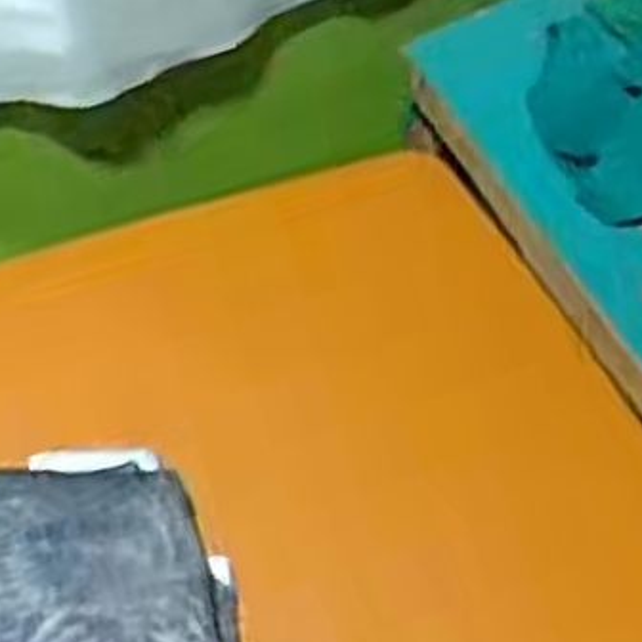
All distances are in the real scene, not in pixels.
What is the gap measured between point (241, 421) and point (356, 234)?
13.9cm

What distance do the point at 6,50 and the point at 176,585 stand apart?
0.416 m

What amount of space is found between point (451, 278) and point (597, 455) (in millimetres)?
137

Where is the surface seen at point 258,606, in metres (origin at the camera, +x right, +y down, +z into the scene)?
(-0.039, 0.181, 0.821)

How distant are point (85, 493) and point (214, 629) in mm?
89

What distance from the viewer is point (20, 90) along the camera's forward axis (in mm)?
886

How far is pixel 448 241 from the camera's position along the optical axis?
0.803 meters

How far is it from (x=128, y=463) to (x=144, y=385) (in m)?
0.208

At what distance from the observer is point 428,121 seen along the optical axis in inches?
40.83

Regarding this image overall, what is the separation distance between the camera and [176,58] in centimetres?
91.5

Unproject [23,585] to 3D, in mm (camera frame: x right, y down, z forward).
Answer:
(-132, 117, 567)

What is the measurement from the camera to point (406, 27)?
1123 mm

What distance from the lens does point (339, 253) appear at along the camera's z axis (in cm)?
83.4

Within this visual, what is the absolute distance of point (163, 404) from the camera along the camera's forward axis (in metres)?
0.846

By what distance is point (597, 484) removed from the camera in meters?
0.746

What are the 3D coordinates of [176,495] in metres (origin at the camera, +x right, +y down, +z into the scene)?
(-0.070, 0.085, 0.632)

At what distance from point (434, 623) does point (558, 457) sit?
0.414ft

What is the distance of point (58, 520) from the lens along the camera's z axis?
0.587 m
